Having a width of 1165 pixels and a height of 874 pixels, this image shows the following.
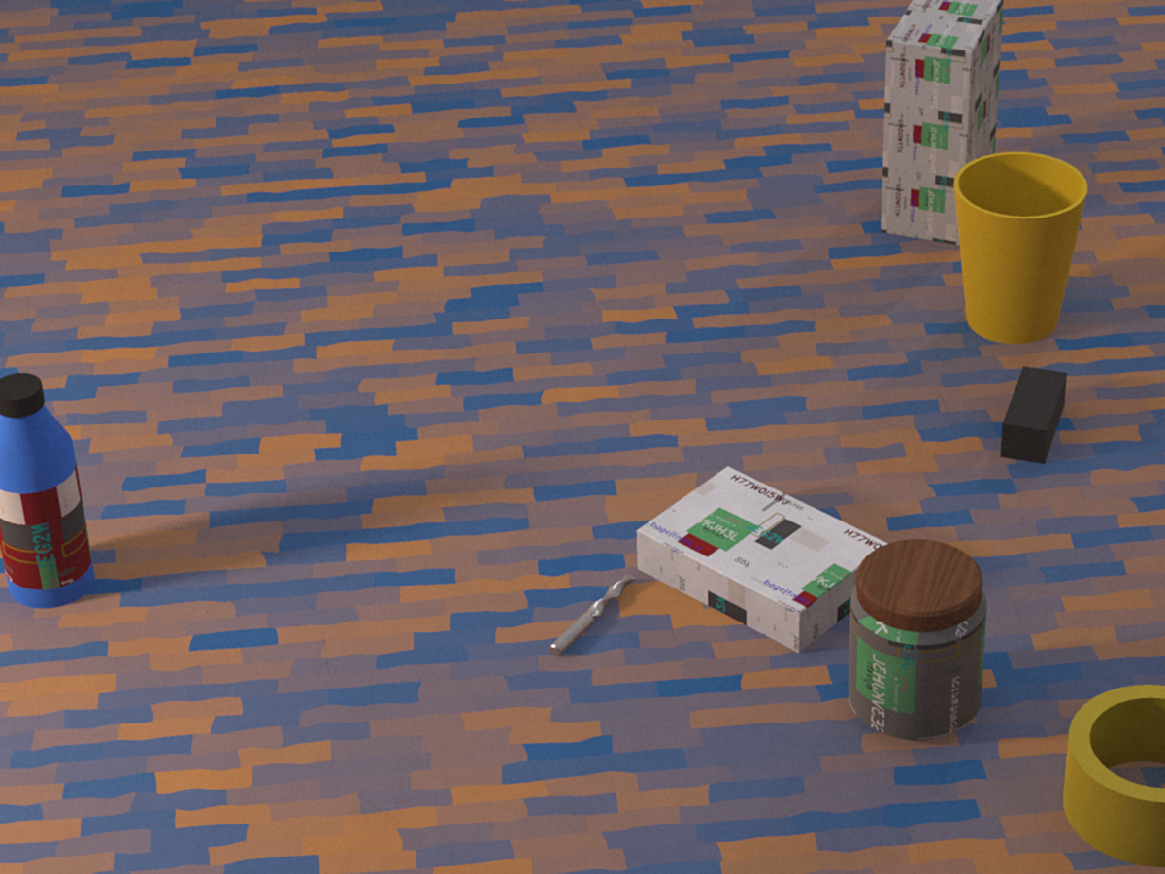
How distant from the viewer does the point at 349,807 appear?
1635mm

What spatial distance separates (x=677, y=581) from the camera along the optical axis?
1.785 m

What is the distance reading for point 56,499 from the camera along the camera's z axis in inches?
69.10

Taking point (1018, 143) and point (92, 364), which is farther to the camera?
point (1018, 143)

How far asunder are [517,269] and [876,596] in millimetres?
576

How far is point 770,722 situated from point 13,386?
1.647 ft

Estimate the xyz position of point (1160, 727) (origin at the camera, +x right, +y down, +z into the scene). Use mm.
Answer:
(331, 166, 1627)

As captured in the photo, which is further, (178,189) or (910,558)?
(178,189)

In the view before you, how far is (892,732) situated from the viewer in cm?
165.9

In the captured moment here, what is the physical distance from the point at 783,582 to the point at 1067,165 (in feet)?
1.412

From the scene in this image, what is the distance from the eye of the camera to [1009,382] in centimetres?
196.7

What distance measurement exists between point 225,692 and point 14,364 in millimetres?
415

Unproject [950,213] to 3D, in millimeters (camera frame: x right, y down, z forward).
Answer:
(272, -165, 2104)

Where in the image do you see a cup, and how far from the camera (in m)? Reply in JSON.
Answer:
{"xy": [1016, 242], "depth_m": 1.945}

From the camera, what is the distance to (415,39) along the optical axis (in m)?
2.422

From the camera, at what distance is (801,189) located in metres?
2.192

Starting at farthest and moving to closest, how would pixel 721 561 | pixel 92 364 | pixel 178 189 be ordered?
pixel 178 189, pixel 92 364, pixel 721 561

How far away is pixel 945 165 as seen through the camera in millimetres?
2083
